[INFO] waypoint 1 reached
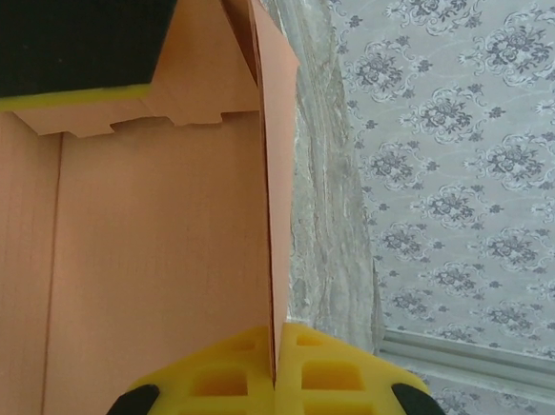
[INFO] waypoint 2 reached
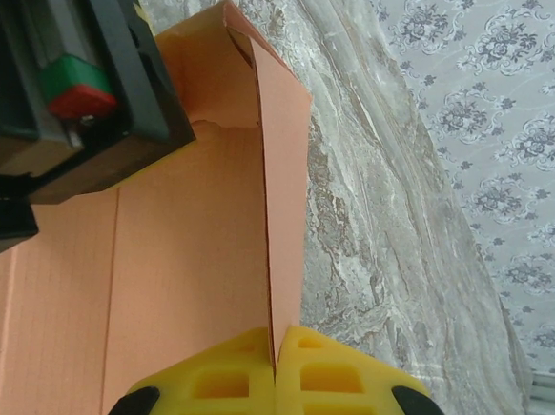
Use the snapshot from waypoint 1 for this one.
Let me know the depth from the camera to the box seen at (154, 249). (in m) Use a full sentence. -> The distance between the camera and the box seen at (154, 249) comes out to 0.14 m.
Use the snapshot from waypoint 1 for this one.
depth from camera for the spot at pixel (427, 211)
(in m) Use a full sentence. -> The distance between the camera and the spot at pixel (427, 211) comes out to 0.47 m.
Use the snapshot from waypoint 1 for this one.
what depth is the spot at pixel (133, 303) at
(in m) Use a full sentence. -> The camera depth at the spot at pixel (133, 303) is 0.14 m.
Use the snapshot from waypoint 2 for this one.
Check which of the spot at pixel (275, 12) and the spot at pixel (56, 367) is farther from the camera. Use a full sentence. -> Of the spot at pixel (275, 12) and the spot at pixel (56, 367), the more remote from the camera is the spot at pixel (275, 12).
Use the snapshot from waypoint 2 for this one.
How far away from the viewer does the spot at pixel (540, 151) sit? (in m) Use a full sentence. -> From the lens, the spot at pixel (540, 151) is about 0.41 m away.
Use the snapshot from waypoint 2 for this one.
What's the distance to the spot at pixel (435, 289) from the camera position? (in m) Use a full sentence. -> From where the picture was taken, the spot at pixel (435, 289) is about 0.39 m away.
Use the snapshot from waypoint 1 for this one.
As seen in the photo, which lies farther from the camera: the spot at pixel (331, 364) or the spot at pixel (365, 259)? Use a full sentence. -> Out of the spot at pixel (331, 364) and the spot at pixel (365, 259), the one further from the camera is the spot at pixel (365, 259).
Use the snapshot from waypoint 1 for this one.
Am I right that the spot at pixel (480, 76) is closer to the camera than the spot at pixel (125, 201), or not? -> No.
